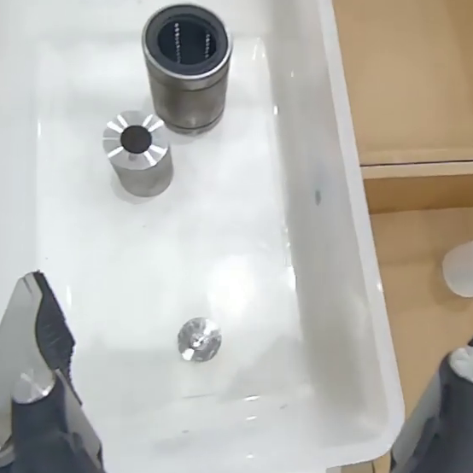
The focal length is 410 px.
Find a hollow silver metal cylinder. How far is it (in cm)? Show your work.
Pixel: (187, 43)
Edge pixels: (179, 5), (203, 130)
Apparent span = √((203 - 179)² + (130 - 5)²) = 127 px
Real span ≈ 7.4 cm
Distance = focal length × real span / apparent span = 410 × 7.4 / 127 = 23.9 cm
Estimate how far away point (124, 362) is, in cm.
25.7
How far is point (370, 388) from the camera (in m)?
0.198
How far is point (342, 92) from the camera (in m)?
0.210
